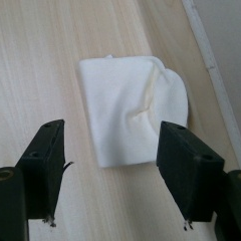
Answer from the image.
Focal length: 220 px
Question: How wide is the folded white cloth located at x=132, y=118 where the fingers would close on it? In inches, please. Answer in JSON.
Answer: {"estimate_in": 3.1}

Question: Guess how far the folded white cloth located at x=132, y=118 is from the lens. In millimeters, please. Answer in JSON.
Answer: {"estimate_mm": 177}

